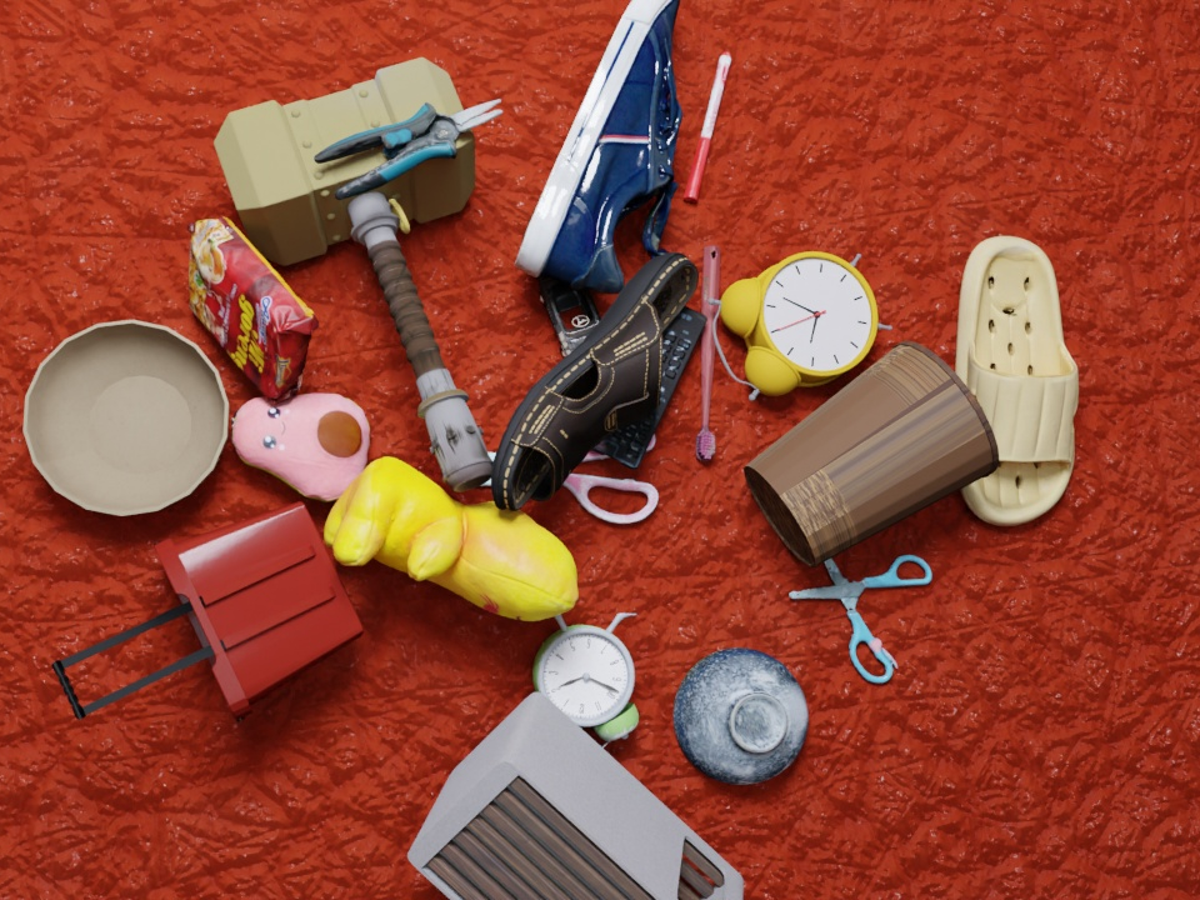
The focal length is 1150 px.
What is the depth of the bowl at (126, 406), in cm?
90.6
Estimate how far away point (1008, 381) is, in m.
0.96
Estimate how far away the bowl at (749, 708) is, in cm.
94.4
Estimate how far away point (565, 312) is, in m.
0.95
